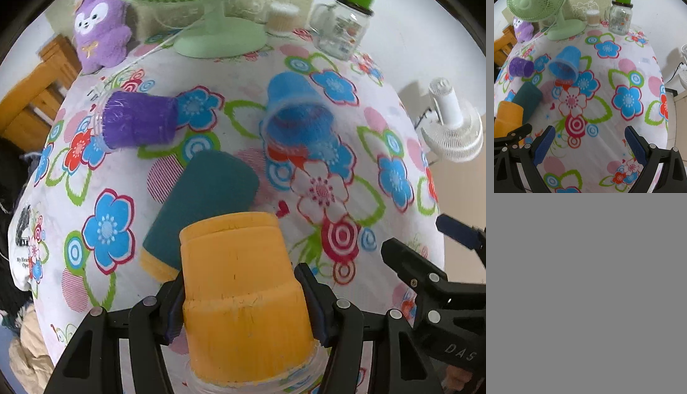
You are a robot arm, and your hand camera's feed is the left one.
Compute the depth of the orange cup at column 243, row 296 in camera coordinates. The orange cup at column 243, row 296 sits about 6.7 centimetres away.
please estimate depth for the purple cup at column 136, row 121 It's 15.7 centimetres away.
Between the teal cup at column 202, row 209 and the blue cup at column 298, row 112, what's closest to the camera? It's the teal cup.
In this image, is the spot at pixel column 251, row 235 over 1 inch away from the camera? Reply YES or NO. YES
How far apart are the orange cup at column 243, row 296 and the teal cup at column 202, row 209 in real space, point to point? About 8.0 centimetres, straight-line.
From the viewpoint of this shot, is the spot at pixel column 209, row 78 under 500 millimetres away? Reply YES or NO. YES
